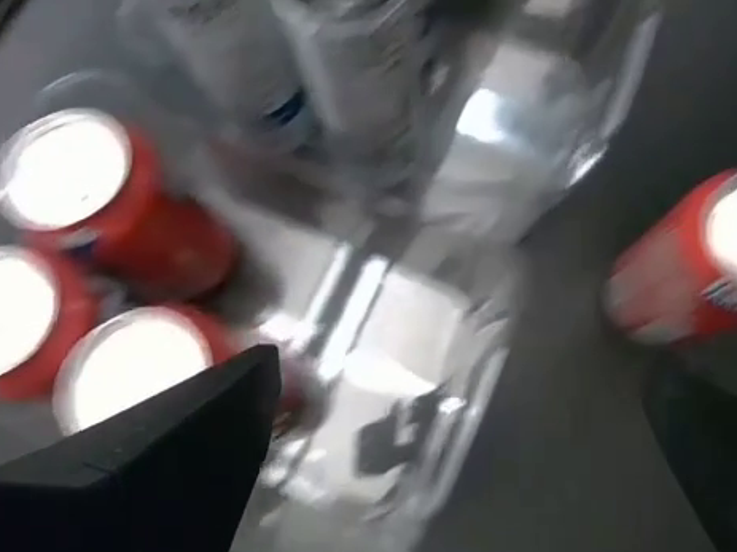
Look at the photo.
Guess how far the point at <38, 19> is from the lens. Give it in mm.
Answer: 432mm
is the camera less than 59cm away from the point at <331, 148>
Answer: Yes
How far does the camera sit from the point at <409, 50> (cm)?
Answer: 22.7cm
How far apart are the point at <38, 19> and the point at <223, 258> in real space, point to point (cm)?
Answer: 28.0cm
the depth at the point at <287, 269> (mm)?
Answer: 347mm
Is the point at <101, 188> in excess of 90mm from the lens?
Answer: Yes
